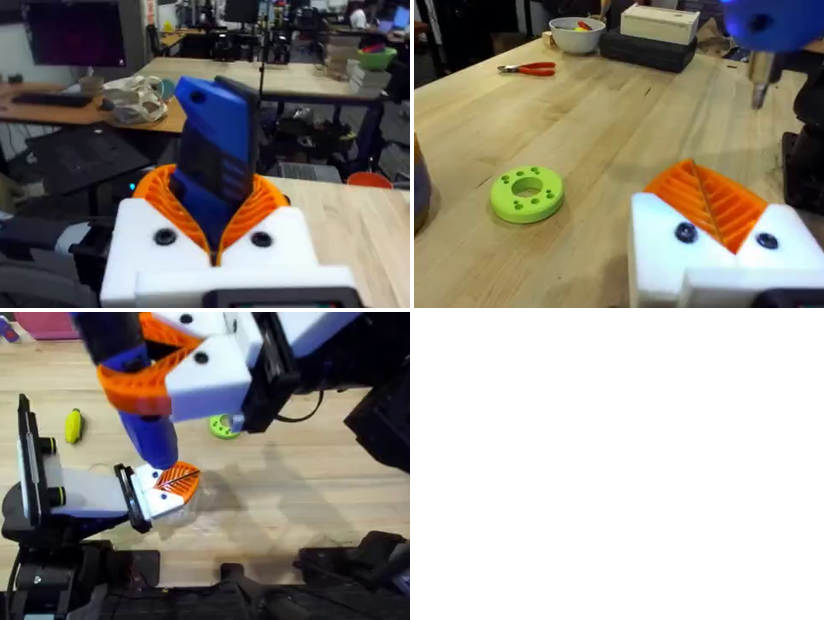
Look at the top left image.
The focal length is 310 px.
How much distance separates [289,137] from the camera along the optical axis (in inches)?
103.79

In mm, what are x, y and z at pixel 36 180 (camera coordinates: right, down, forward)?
(-1152, 179, 2152)

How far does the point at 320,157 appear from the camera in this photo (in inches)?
98.49

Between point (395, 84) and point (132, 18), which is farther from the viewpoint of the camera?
point (395, 84)

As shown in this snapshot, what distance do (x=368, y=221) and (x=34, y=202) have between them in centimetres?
193.2

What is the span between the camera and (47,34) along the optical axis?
167.3cm

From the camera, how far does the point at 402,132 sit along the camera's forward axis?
2761 mm

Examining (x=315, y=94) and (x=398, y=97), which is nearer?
(x=315, y=94)

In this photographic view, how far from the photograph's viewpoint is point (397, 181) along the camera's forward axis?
217.8cm

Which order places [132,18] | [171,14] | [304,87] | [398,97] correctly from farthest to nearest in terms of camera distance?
[171,14]
[398,97]
[132,18]
[304,87]

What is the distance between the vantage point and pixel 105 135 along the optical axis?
1.05 m

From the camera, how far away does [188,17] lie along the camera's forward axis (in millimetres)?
4182

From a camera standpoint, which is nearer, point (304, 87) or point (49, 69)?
point (304, 87)

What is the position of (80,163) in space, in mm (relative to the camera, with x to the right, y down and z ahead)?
(-360, 28, 907)

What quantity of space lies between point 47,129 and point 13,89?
0.47 metres

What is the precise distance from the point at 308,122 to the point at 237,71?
28.64 inches

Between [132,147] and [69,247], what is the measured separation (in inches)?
24.16

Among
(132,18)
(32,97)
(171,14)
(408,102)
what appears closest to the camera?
(32,97)

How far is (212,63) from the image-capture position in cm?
263.6

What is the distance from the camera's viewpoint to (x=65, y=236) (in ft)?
1.31

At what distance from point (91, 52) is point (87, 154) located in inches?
37.67

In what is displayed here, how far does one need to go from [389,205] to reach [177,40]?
3.21 m

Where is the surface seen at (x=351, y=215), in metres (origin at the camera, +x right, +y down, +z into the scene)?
(0.379, 0.158, 0.810)
